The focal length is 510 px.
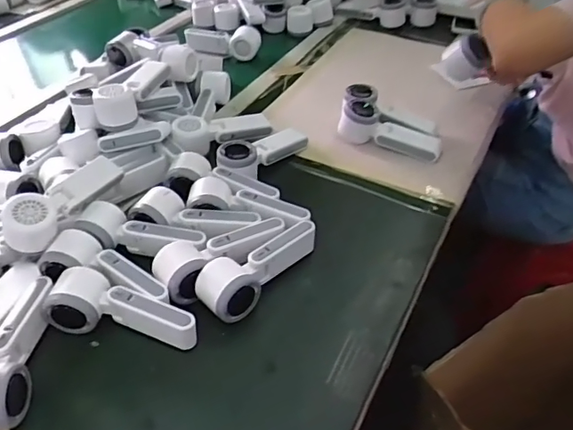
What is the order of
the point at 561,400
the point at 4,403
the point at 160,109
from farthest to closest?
the point at 561,400, the point at 160,109, the point at 4,403

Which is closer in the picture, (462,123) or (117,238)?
(117,238)

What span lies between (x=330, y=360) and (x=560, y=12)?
1.563ft

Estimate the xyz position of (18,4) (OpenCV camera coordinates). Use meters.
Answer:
(-0.696, -0.545, 1.327)

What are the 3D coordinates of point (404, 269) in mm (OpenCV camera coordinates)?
(145, 67, 626)

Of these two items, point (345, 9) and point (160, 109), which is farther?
point (345, 9)

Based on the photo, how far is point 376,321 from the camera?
0.575m

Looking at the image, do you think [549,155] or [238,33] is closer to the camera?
[549,155]

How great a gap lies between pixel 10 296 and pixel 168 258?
0.573ft

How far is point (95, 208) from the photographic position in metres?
0.638

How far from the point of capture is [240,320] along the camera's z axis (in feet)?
1.861

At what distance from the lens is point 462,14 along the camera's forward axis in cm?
106.6

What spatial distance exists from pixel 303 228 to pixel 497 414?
795 mm

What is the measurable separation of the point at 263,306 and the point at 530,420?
0.811 m

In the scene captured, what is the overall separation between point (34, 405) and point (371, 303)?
37.0 centimetres

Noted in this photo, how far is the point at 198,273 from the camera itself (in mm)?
569

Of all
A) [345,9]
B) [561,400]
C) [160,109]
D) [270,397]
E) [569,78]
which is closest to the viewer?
[270,397]

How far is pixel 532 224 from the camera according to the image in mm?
896

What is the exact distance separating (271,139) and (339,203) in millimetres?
151

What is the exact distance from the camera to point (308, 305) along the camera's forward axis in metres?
0.599

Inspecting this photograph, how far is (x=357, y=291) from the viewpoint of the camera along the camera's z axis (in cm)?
61.7

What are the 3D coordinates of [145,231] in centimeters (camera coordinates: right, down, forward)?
(-17.2, 2.1, 62.4)

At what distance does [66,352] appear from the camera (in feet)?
1.792
